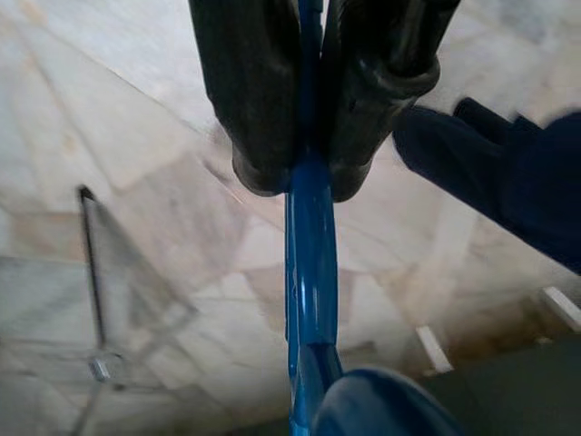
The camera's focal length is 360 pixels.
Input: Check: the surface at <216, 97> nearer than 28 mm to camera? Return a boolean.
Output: False
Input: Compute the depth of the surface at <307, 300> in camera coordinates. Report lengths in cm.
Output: Roughly 7.7 cm.
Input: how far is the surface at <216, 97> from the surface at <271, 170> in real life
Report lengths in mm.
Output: 22 mm or so.
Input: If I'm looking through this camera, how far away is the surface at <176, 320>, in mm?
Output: 996 mm or so.
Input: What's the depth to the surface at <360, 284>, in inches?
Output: Roughly 39.8 in from the viewpoint.
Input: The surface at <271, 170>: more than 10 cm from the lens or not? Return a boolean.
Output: False
